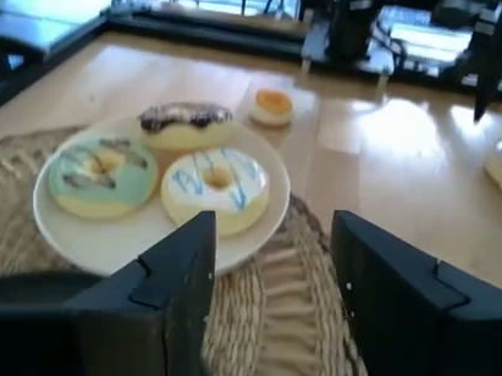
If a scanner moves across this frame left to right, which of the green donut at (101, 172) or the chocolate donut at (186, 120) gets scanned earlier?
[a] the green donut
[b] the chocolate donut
a
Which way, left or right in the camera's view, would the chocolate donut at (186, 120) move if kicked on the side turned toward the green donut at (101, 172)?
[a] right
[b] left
a
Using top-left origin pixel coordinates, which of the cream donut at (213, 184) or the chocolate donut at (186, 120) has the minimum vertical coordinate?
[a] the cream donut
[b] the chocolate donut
b
